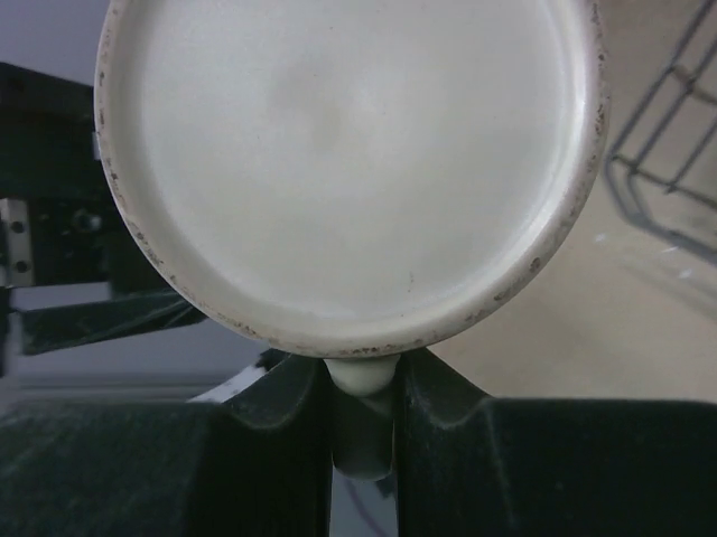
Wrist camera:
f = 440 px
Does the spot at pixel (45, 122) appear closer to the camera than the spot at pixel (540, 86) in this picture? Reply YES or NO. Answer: NO
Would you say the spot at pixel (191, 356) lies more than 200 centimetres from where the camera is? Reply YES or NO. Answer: NO
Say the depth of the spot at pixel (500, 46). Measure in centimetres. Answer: 8.3
